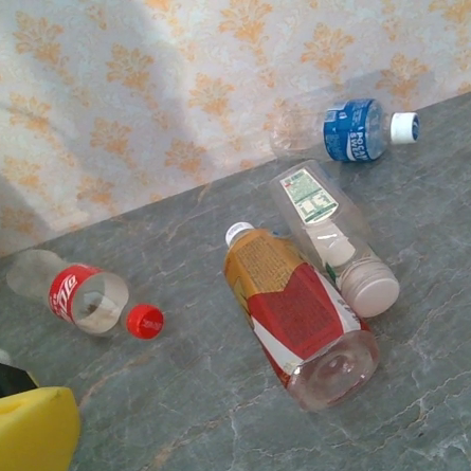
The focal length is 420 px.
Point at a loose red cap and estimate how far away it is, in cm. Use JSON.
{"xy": [146, 321], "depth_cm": 36.5}
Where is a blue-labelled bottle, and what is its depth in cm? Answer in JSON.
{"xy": [361, 131], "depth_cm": 41.2}
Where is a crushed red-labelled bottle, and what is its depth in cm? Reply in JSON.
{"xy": [80, 297], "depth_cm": 38.7}
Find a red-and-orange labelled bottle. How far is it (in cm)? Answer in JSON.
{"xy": [297, 311], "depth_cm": 27.3}
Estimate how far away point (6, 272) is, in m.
0.59
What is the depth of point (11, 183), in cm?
56.4
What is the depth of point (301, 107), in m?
0.50
